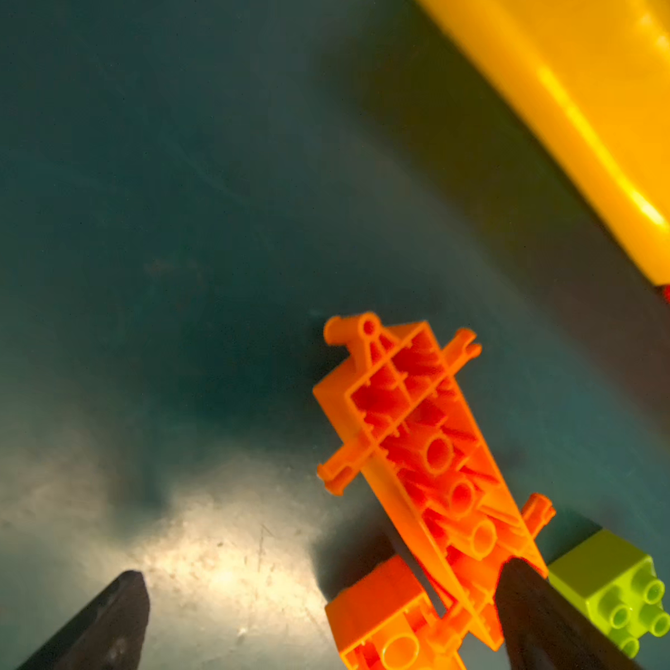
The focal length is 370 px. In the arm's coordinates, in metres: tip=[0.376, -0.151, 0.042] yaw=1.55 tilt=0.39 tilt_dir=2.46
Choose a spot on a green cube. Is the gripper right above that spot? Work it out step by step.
Green cube: pixel (615, 585)
Where the gripper would land: (287, 503)
Gap right in the picture ≈ 0.123 m
Gap up in the picture ≈ -0.036 m
Picture right, in the arm's axes = (cos(yaw), sin(yaw)) = (cos(1.55), sin(1.55)) = (0.021, 1.000)
Picture up, in the arm's axes = (-sin(yaw), cos(yaw)) = (-1.000, 0.021)
Move = gap right · picture right + gap up · picture up = 0.123 · (0.021, 1.000) + (-0.036) · (-1.000, 0.021) = (0.039, 0.122) m
New position = tip + move = (0.376, -0.151) + (0.039, 0.122) = (0.415, -0.029) m
Length of the move = √(0.039² + 0.122²) = 0.128 m
Lined up (within 0.02 m)? 0.128 ≥ 0.02, so no
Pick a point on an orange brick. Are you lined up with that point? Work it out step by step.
Orange brick: pixel (383, 615)
Where the gripper would land: (287, 503)
Gap right in the picture ≈ 0.028 m
Gap up in the picture ≈ -0.028 m
Picture right, in the arm's axes = (cos(yaw), sin(yaw)) = (cos(1.55), sin(1.55)) = (0.021, 1.000)
Picture up, in the arm's axes = (-sin(yaw), cos(yaw)) = (-1.000, 0.021)
Move = gap right · picture right + gap up · picture up = 0.028 · (0.021, 1.000) + (-0.028) · (-1.000, 0.021) = (0.029, 0.027) m
New position = tip + move = (0.376, -0.151) + (0.029, 0.027) = (0.405, -0.124) m
Length of the move = √(0.029² + 0.027²) = 0.040 m
Lined up (within 0.02 m)? 0.040 ≥ 0.02, so no
